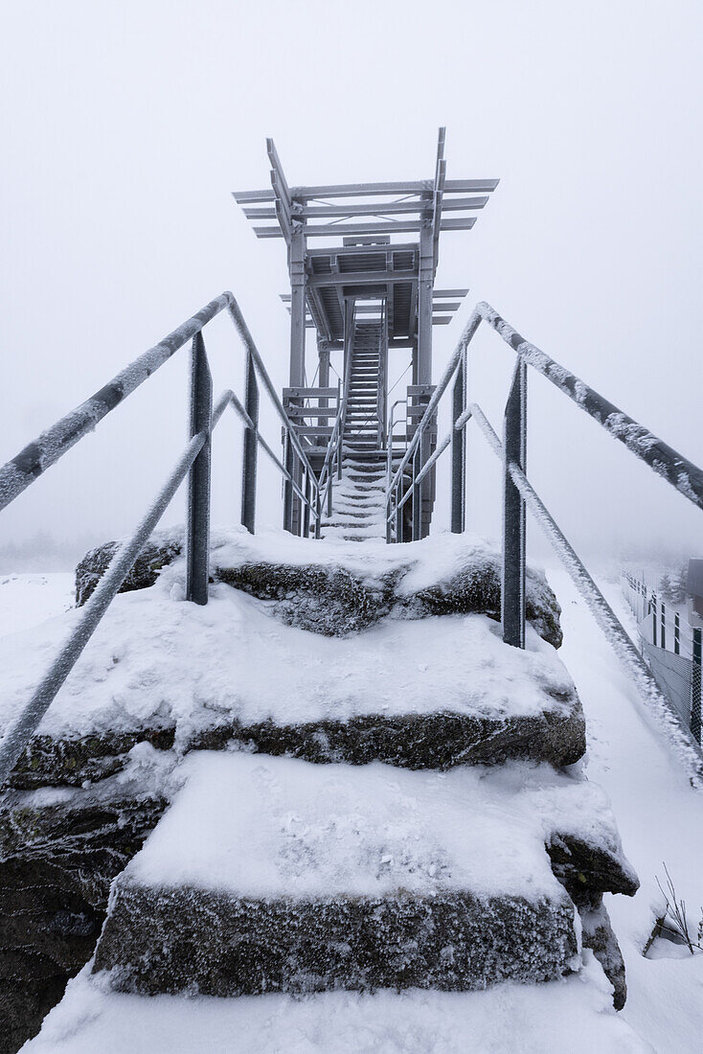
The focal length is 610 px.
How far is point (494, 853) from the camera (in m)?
1.55
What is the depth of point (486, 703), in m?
1.87
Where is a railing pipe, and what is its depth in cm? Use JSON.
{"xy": [513, 514], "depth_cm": 228.9}
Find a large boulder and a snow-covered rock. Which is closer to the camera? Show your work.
Large boulder: at (346, 581), depth ≈ 247.6 cm
Snow-covered rock: at (351, 879), depth ≈ 148.2 cm
Comparison: 148.2 < 247.6
Answer: snow-covered rock
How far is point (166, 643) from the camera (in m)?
2.05
